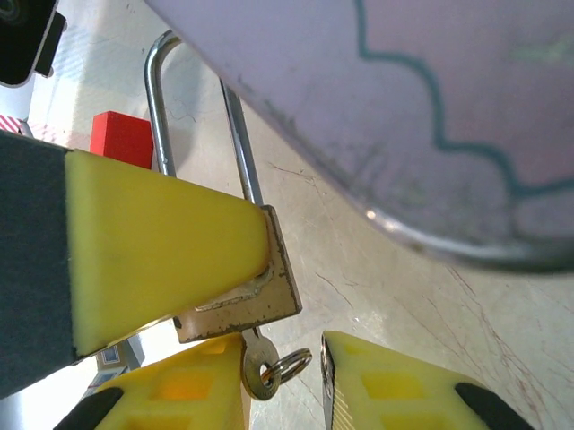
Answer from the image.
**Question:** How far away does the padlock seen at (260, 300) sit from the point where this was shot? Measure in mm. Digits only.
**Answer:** 78

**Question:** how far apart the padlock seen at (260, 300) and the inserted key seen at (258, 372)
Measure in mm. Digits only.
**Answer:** 17

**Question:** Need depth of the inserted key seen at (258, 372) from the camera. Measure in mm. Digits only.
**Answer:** 80

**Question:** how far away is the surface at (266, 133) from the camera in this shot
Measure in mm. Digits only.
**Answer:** 153

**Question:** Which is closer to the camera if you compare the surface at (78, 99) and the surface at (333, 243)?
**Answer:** surface at (333, 243)

